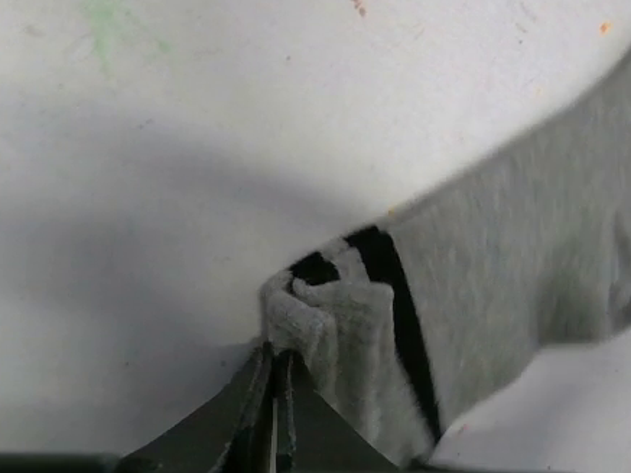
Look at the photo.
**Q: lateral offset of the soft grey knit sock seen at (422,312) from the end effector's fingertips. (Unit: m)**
That's 0.044 m right.

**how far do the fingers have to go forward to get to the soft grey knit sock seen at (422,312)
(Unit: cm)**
About 2.8 cm.

